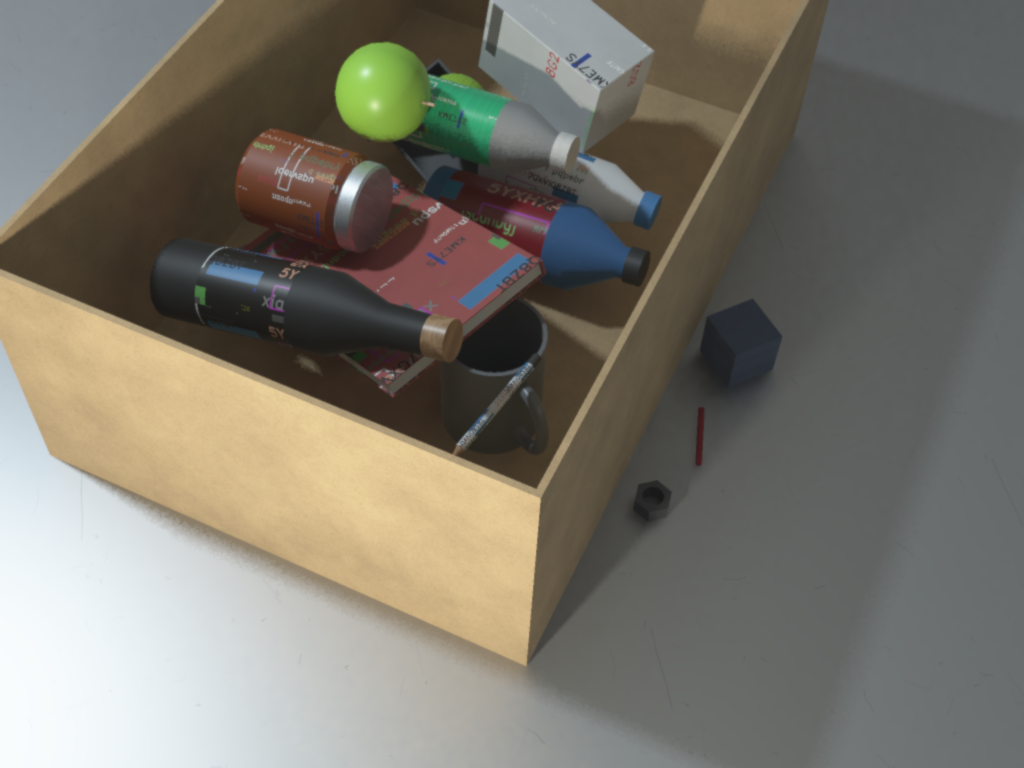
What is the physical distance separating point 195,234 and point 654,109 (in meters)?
0.448

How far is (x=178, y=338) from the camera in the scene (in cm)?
112.8

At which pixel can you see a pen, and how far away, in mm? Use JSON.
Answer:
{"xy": [497, 404], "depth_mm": 970}

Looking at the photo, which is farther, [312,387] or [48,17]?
[48,17]

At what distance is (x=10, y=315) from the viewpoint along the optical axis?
914 millimetres

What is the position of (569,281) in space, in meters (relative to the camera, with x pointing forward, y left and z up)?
(1.113, -0.046, 0.082)

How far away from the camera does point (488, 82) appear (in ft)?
4.339

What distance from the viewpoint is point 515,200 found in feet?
3.662

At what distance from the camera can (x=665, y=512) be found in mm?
1037

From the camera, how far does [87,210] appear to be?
98.0 centimetres

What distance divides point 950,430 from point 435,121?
47.2cm

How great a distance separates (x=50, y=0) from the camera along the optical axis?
1380 mm

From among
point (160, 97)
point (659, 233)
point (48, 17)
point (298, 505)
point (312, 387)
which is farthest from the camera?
point (48, 17)

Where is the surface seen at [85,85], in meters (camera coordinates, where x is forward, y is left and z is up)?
(1.308, 0.401, 0.280)

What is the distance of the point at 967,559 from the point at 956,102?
1.660 feet

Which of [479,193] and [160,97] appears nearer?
[160,97]

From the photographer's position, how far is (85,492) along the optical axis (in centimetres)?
104.2

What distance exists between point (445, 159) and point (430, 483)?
18.38 inches
